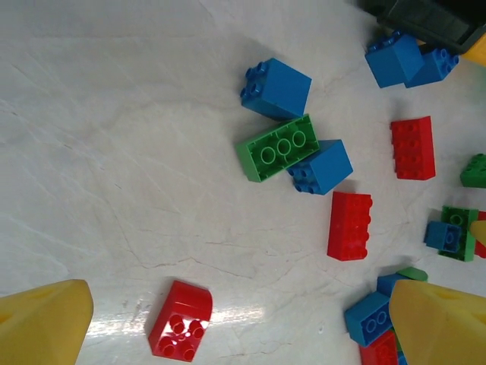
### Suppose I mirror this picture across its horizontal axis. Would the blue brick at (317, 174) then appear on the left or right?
Right

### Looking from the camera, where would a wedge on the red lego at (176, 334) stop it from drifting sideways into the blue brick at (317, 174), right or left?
Right

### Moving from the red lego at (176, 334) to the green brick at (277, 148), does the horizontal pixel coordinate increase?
Yes

